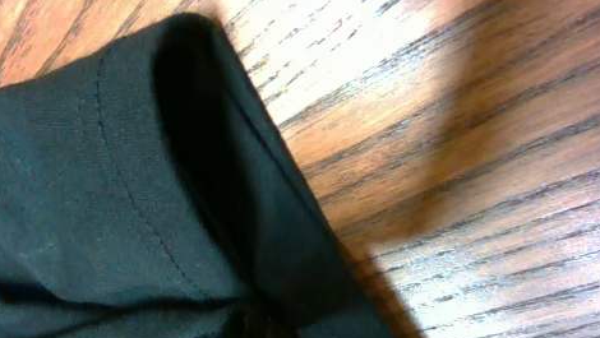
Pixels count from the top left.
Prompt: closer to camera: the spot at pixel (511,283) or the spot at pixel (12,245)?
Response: spot at pixel (511,283)

